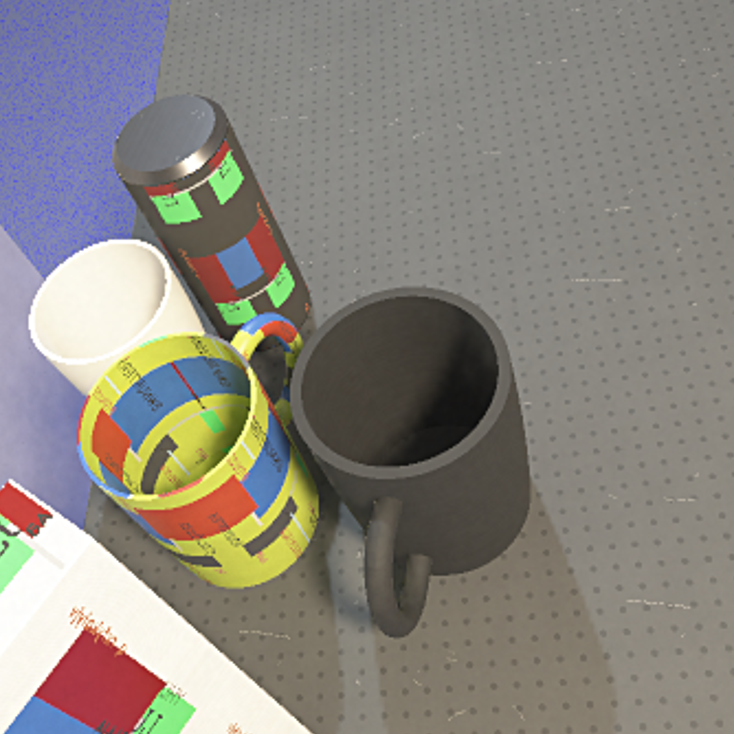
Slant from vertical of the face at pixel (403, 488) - 1°
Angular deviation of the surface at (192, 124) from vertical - 90°
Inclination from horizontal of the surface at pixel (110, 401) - 90°
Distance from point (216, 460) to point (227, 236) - 11 cm
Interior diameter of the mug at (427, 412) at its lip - 7 cm
